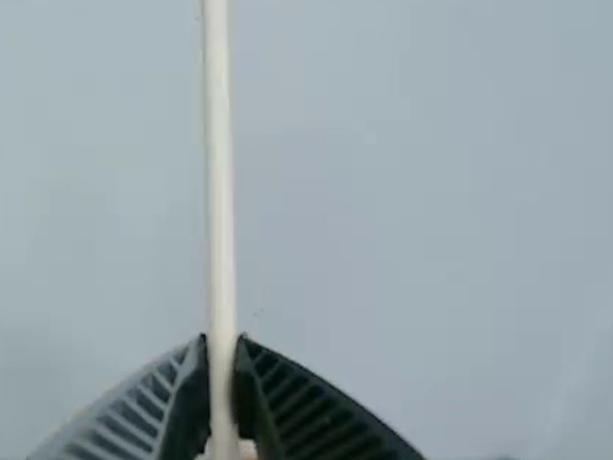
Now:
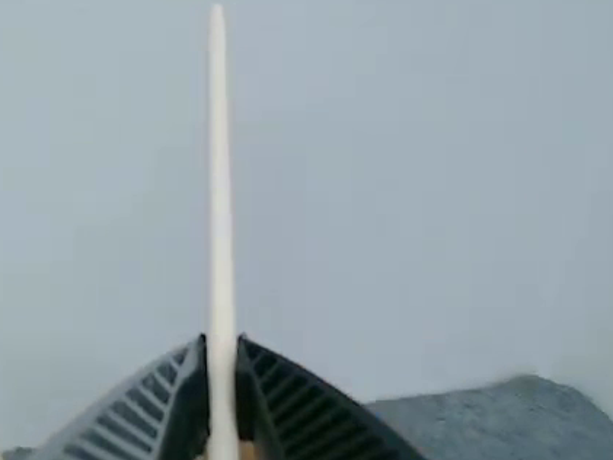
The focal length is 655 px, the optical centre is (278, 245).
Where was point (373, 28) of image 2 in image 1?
[445, 34]
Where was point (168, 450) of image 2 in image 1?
on the gripper
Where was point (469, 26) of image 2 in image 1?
[543, 54]
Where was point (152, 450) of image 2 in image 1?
on the gripper
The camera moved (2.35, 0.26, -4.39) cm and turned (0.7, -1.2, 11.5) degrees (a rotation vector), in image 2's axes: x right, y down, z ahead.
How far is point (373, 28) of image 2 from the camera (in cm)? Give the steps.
Same point in image 1: (445, 34)
Lens distortion: small
With the camera's turn undone = (445, 34) rotated by (-0.7, 1.2, -11.5) degrees = (414, 11)
Shift in x = 414 − 373 = 41 px
Pixels from centre = 414 − 278 = 136 px
Depth = (focal length × move right − pixels from centre × move ahead) / shift = (655 × 2.35 − 136 × (-4.39)) / 41 = (1539.25 − (-597.04)) / 41 = 2136.29 / 41 = 52.1 cm
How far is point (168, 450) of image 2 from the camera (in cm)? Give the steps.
Same point in image 1: it moves with the camera, so can't triangulate
Estimated depth ≈ 9.9 cm
